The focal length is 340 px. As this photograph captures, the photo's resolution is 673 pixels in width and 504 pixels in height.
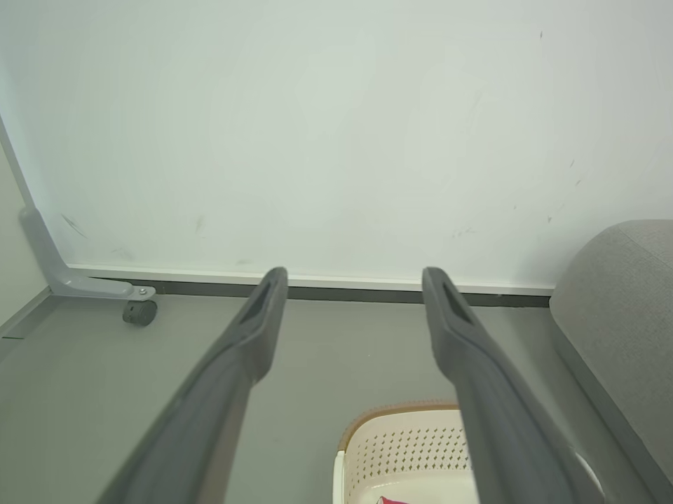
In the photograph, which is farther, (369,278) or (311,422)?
(369,278)

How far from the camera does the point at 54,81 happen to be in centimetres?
57.9

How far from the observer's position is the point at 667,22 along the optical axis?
535 mm

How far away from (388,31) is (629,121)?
50.0 cm

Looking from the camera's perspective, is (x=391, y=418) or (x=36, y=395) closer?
(x=391, y=418)

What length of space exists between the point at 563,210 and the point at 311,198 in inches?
21.54

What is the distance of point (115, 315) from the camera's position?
29.23 inches

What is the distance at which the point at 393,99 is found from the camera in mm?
606

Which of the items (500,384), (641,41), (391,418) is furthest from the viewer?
(641,41)

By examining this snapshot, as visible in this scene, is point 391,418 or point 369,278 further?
point 369,278

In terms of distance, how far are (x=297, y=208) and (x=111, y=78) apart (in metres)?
0.383

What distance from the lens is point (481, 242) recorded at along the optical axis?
2.485 feet

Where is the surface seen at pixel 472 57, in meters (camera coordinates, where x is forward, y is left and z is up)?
(0.572, -0.232, 0.332)

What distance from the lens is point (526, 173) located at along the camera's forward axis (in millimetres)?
676

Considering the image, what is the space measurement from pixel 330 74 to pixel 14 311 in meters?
0.699

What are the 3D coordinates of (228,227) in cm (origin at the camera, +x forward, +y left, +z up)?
(72.8, 22.5, 5.2)

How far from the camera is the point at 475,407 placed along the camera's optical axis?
3.07 inches

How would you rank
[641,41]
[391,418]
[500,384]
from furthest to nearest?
1. [641,41]
2. [391,418]
3. [500,384]

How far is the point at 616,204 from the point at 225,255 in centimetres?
87.3

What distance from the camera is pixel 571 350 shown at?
0.618 meters

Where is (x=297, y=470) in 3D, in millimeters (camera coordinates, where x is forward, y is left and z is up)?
(501, 59, -335)

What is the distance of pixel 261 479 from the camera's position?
1.593 ft

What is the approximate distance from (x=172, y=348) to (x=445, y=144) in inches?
26.34
